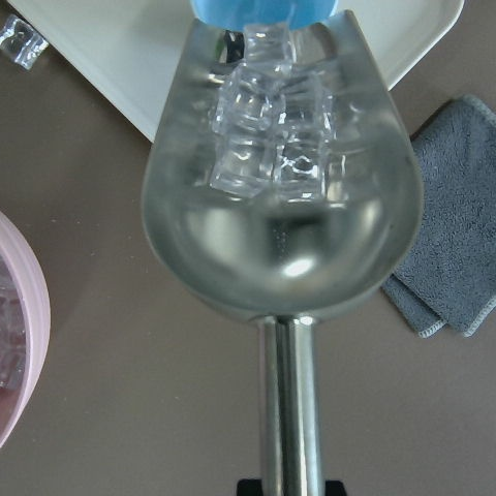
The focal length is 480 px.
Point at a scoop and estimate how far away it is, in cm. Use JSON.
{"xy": [279, 264], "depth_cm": 12.8}
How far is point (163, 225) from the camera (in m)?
0.139
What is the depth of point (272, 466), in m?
0.099
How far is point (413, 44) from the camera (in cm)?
31.9
